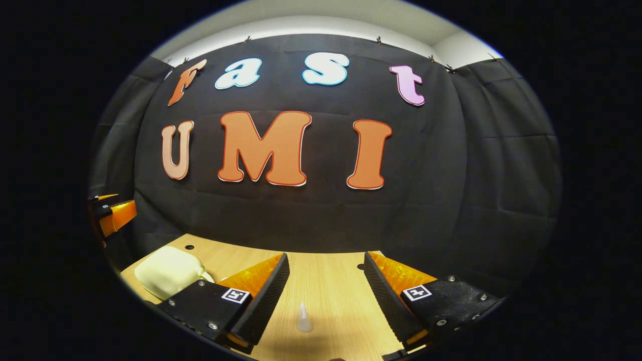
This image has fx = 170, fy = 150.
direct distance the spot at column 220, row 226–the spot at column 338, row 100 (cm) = 79.7
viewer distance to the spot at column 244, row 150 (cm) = 53.6
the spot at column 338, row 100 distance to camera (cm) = 52.8
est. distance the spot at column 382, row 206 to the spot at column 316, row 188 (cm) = 29.7
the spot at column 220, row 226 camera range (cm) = 61.8
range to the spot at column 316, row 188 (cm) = 60.4
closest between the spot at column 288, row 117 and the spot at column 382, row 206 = spot at column 288, row 117
